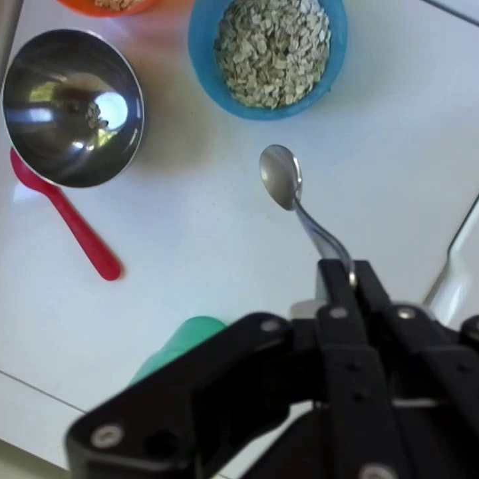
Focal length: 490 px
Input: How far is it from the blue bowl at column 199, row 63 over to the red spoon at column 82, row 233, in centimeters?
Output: approx. 19.7 centimeters
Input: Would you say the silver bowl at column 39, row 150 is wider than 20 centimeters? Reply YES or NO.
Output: NO
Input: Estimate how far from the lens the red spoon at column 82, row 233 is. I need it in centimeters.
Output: approx. 46.6 centimeters
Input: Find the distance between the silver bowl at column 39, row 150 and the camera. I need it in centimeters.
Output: approx. 40.0 centimeters
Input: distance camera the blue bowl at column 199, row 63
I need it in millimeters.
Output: approx. 384 millimeters
